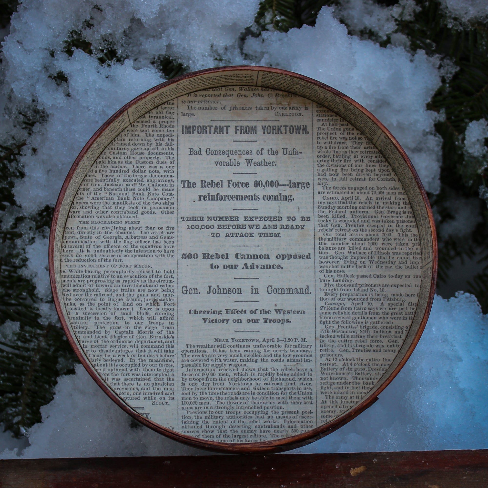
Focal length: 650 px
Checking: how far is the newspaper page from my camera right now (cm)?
Roughly 27.7 centimetres from the viewpoint.
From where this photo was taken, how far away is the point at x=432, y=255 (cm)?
Its depth is about 26.1 centimetres.
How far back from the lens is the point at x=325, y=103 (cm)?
It's 27.8 centimetres away.
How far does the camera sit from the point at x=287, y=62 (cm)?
I'd say 31.6 centimetres.
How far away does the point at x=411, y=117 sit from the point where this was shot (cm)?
About 31.7 centimetres.
